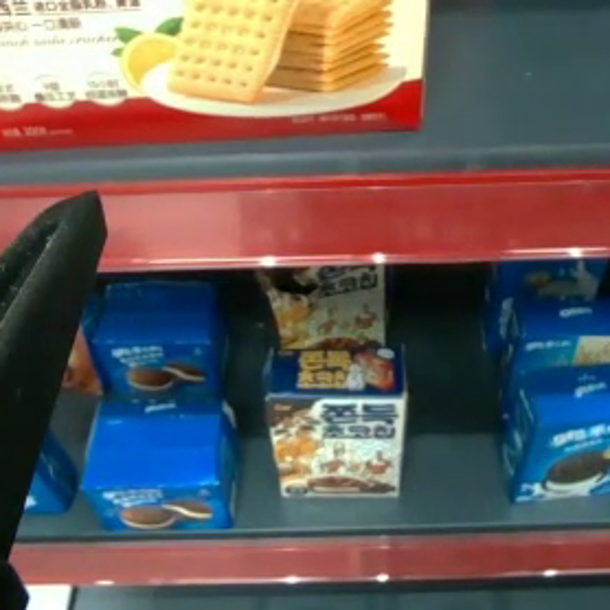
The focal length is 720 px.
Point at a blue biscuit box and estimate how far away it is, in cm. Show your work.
Position in the image: (161, 450)
Endpoints: (157, 402), (157, 529)
Span in pixels = 529 - 402 = 127 px
Physical span ≈ 11.4 cm
Depth = focal length × physical span / span in pixels = 720 × 11.4 / 127 = 64.6 cm
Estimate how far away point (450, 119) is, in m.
0.328
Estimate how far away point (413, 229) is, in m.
0.319
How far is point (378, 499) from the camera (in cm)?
68.3
